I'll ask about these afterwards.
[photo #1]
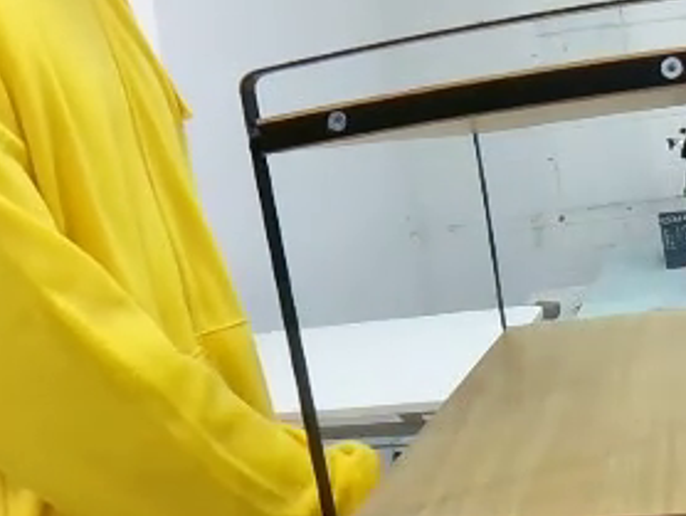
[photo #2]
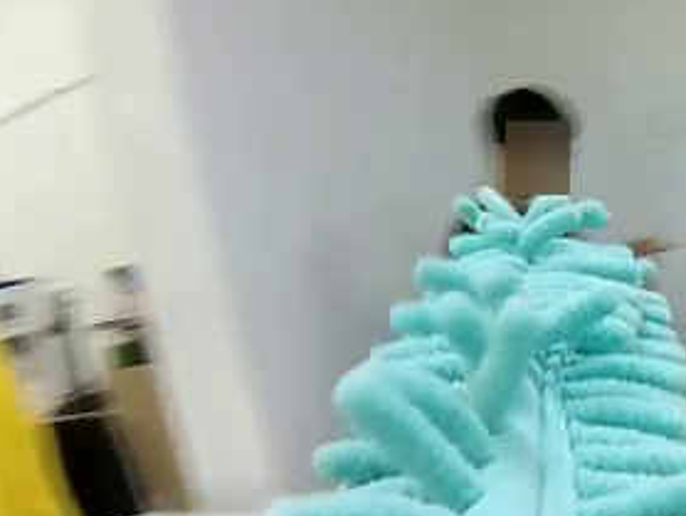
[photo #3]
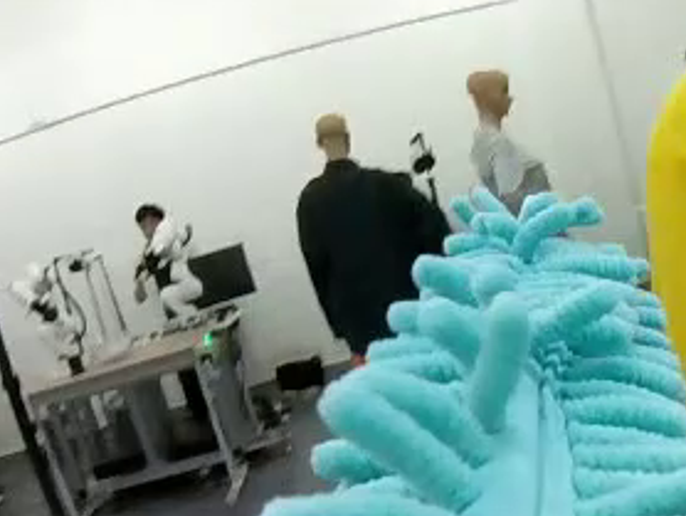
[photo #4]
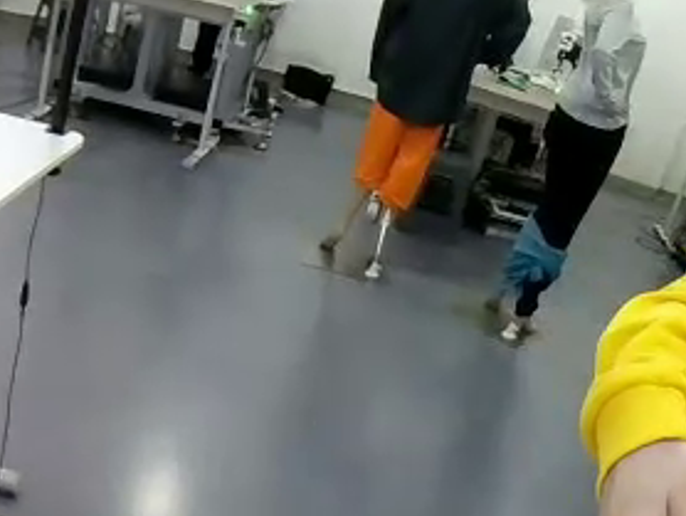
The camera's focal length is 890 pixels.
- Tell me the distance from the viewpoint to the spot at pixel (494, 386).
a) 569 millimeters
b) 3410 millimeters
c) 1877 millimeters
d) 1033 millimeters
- b
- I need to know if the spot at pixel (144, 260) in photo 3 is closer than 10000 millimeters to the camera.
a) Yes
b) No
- a
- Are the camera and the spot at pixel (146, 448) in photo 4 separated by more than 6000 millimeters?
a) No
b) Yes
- a
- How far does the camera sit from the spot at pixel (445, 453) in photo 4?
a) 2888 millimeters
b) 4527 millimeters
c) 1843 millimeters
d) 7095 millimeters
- a
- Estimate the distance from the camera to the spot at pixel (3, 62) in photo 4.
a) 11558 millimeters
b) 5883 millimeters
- b
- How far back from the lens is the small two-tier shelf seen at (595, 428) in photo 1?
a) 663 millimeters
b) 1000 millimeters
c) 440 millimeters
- c
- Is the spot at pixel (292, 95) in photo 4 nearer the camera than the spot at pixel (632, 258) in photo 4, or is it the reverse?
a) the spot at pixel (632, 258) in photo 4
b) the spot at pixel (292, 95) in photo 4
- a
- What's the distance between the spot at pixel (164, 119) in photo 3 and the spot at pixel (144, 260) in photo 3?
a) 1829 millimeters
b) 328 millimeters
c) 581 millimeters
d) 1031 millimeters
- d
